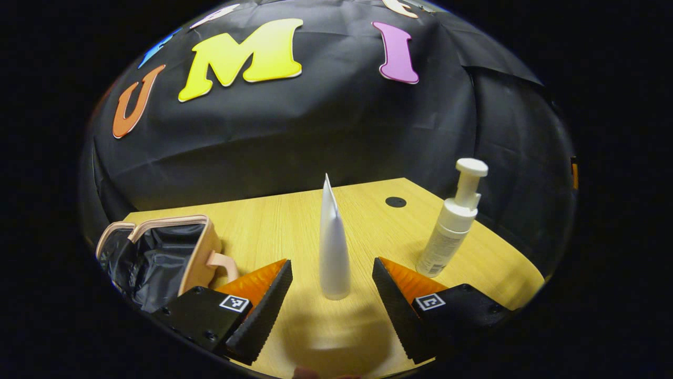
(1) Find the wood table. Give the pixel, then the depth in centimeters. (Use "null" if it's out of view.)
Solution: 368,210, 36.3 cm
